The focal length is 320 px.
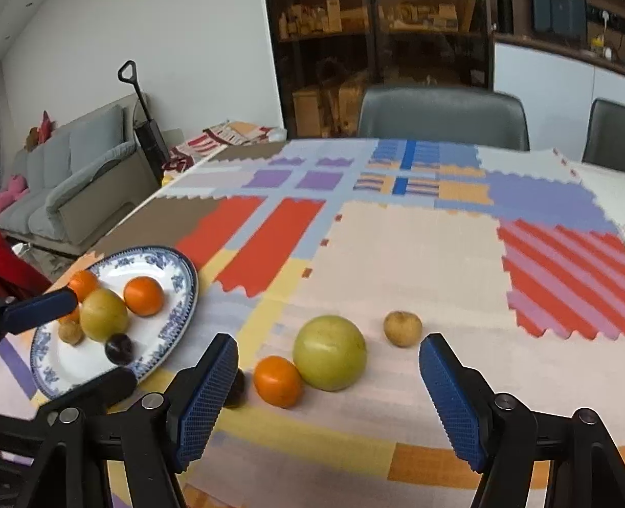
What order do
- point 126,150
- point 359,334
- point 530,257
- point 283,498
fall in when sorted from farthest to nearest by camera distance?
1. point 126,150
2. point 530,257
3. point 359,334
4. point 283,498

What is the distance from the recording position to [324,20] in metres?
1.017

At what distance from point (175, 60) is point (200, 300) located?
1879 millimetres

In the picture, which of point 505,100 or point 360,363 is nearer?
point 360,363

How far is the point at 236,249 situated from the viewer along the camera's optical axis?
1.132 ft

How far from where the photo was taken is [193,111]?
1.712 m

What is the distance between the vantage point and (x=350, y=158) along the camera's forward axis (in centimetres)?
51.4

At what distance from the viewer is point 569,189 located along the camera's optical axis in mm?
362

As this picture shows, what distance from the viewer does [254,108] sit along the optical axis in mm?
1591

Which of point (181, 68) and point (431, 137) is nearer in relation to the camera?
point (431, 137)

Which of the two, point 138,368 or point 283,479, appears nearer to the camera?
point 283,479

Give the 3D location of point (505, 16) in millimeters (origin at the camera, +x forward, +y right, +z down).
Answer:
(789, 733, -929)

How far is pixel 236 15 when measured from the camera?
1.271 m

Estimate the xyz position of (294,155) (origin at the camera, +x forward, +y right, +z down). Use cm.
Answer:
(56.7, -3.4, -18.3)

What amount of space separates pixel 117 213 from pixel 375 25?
1833 mm

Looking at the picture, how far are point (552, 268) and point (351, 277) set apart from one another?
0.206 metres

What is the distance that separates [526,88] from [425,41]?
0.430 metres

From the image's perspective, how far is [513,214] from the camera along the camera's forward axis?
1.083 feet

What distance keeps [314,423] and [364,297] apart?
117 millimetres

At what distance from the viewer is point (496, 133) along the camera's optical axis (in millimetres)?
529

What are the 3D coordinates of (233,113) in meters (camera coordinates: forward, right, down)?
(1.643, -0.457, -0.801)

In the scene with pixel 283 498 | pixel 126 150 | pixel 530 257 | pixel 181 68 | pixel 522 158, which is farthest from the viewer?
pixel 126 150

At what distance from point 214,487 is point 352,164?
1.538 feet
